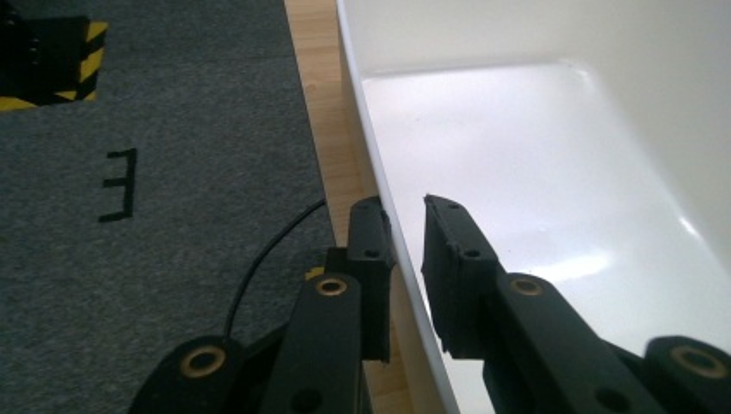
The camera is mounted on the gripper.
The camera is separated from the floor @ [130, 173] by 891 millimeters.
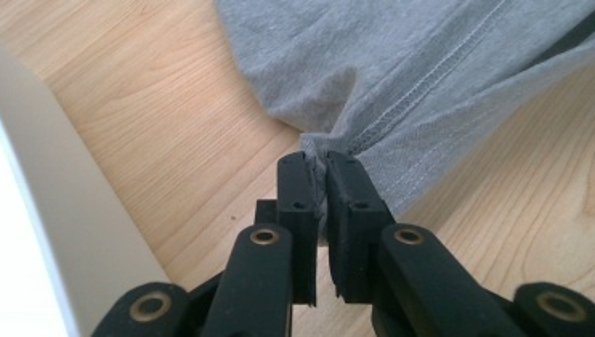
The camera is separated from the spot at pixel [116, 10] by 256 millimeters.
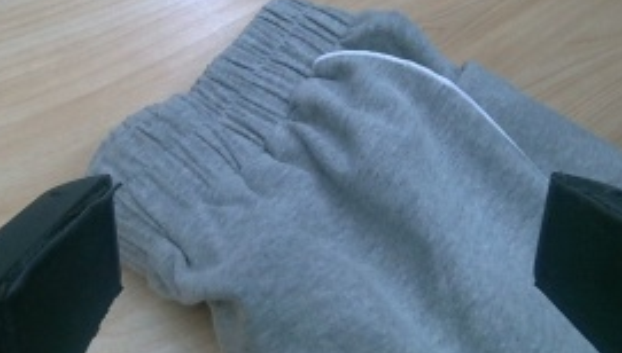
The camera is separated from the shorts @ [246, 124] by 205 millimeters.
